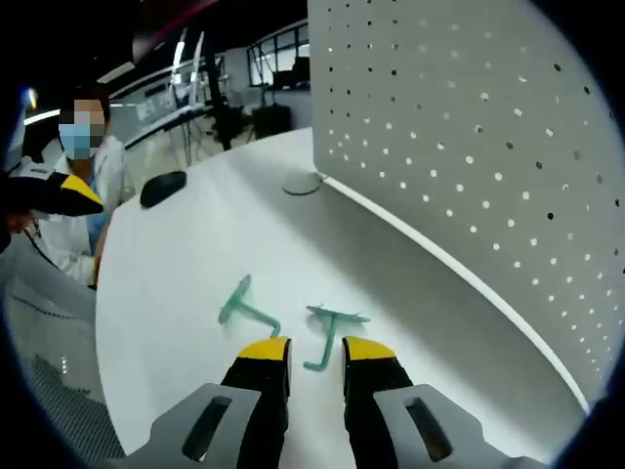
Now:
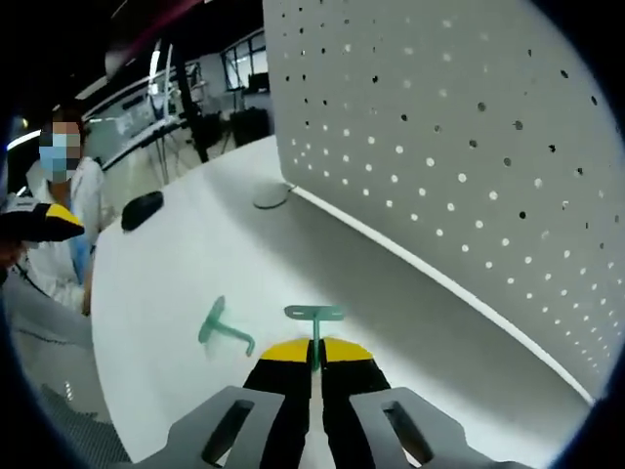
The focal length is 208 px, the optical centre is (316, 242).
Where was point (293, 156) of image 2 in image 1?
[329, 146]
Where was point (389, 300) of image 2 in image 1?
[419, 293]
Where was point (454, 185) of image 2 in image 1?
[489, 183]
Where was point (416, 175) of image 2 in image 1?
[453, 171]
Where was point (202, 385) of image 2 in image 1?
[216, 369]
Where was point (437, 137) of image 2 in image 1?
[475, 136]
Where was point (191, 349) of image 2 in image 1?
[208, 330]
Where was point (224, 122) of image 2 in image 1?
[245, 117]
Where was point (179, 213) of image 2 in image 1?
[203, 194]
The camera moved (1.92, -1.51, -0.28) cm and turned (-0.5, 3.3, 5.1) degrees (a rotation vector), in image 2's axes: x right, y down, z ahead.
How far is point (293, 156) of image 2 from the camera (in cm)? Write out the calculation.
Same point in image 1: (329, 146)
Lens distortion: too large to triangulate
Estimated depth ≈ 23.7 cm
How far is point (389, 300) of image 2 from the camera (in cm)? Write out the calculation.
Same point in image 1: (419, 293)
Lens distortion: too large to triangulate
Estimated depth ≈ 16.4 cm
